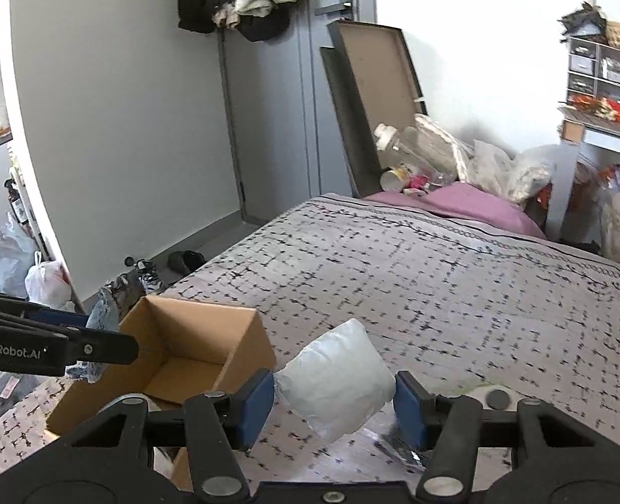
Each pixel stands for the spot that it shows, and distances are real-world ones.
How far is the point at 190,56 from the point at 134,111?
35.8cm

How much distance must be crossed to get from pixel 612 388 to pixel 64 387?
68.6cm

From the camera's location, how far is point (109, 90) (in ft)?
3.958

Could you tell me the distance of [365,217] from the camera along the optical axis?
0.725 meters

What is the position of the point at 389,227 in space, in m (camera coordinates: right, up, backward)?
(0.144, 0.045, -0.677)

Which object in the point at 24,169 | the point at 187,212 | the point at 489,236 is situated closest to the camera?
the point at 489,236

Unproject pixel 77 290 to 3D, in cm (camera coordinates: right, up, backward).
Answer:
(-93.9, -13.1, -130.5)

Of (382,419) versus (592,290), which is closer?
(382,419)

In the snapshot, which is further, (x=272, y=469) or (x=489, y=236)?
(x=489, y=236)

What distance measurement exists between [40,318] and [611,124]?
0.893 metres

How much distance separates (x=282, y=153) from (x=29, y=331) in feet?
5.120

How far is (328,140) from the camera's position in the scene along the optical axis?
1.437 m

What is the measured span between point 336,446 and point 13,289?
153.7cm

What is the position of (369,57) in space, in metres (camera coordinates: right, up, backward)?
(0.155, 0.544, -0.941)

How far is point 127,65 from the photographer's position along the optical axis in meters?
1.222

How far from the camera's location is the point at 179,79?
143.9 cm

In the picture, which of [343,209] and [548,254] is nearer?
[548,254]

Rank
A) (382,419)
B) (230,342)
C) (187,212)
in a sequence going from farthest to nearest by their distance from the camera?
(187,212) > (230,342) > (382,419)

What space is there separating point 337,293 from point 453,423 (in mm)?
466

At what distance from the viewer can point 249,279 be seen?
59.5cm

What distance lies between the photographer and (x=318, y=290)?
1.816ft

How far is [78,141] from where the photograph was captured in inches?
46.11

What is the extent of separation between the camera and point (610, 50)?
1.930ft
